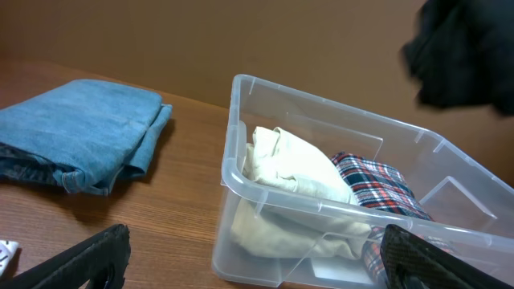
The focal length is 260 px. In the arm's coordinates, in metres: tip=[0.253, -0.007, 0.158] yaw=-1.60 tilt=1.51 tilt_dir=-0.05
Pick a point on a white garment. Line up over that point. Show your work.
White garment: at (287, 165)
Going straight down, the gripper lands: below the picture
Error right in the picture ≈ 0.071 m
Error up in the picture ≈ 0.212 m
Picture right, in the arm's axes = (cos(yaw), sin(yaw)) = (cos(-1.60), sin(-1.60)) = (-0.029, -1.000)
Picture up, in the arm's axes = (-sin(yaw), cos(yaw)) = (1.000, -0.029)
Move = error right × picture right + error up × picture up = 0.071 × (-0.029, -1.000) + 0.212 × (1.000, -0.029) = (0.210, -0.077) m
Goal = tip + move = (0.253, -0.007) + (0.210, -0.077) = (0.463, -0.084) m
Distance to move = √(0.210² + (-0.077)²) = 0.224 m
Lined up to begin with (within 0.02 m)? 0.224 ≥ 0.02, so no
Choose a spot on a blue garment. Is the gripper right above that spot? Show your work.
Blue garment: at (79, 132)
Going straight down, the gripper lands: below the picture
Error right in the picture ≈ -0.184 m
Error up in the picture ≈ 0.208 m
Picture right, in the arm's axes = (cos(yaw), sin(yaw)) = (cos(-1.60), sin(-1.60)) = (-0.029, -1.000)
Picture up, in the arm's axes = (-sin(yaw), cos(yaw)) = (1.000, -0.029)
Move = error right × picture right + error up × picture up = -0.184 × (-0.029, -1.000) + 0.208 × (1.000, -0.029) = (0.213, 0.178) m
Goal = tip + move = (0.253, -0.007) + (0.213, 0.178) = (0.466, 0.171) m
Distance to move = √(0.213² + 0.178²) = 0.278 m
Lined up (within 0.02 m)? 0.278 ≥ 0.02, so no
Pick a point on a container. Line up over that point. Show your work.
Container: at (467, 197)
Going straight down, the gripper lands: below the picture
Error right in the picture ≈ 0.341 m
Error up in the picture ≈ 0.220 m
Picture right, in the arm's axes = (cos(yaw), sin(yaw)) = (cos(-1.60), sin(-1.60)) = (-0.029, -1.000)
Picture up, in the arm's axes = (-sin(yaw), cos(yaw)) = (1.000, -0.029)
Move = error right × picture right + error up × picture up = 0.341 × (-0.029, -1.000) + 0.220 × (1.000, -0.029) = (0.210, -0.347) m
Goal = tip + move = (0.253, -0.007) + (0.210, -0.347) = (0.463, -0.354) m
Distance to move = √(0.210² + (-0.347)²) = 0.406 m
Lined up to begin with (within 0.02 m)? 0.406 ≥ 0.02, so no
